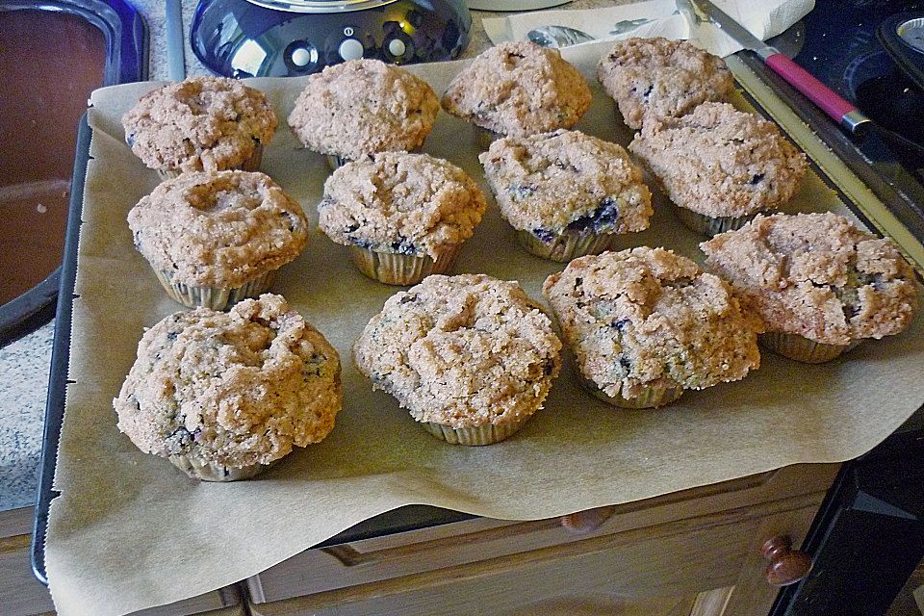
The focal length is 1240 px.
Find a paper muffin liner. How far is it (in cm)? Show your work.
Pixel: (213, 292)
Edges: (166, 292), (269, 288)
Apparent size = √((269 - 166)² + (292 - 288)²) = 103 px
Physical size ≈ 5.6 cm
Distance = focal length × physical size / apparent size = 1240 × 5.6 / 103 = 67.4 cm
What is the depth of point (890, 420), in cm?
62.0
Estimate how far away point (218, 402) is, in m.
0.58
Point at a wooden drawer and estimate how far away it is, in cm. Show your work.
Pixel: (555, 542)
Edges: (247, 585), (820, 499)
Apparent size = √((820 - 247)² + (585 - 499)²) = 579 px
Physical size ≈ 29.3 cm
Distance = focal length × physical size / apparent size = 1240 × 29.3 / 579 = 62.7 cm
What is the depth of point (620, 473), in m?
0.60
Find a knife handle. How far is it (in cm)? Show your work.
Pixel: (817, 91)
Edges: (768, 56), (860, 124)
Apparent size = √((860 - 768)² + (124 - 56)²) = 114 px
Physical size ≈ 7.4 cm
Distance = focal length × physical size / apparent size = 1240 × 7.4 / 114 = 80.5 cm
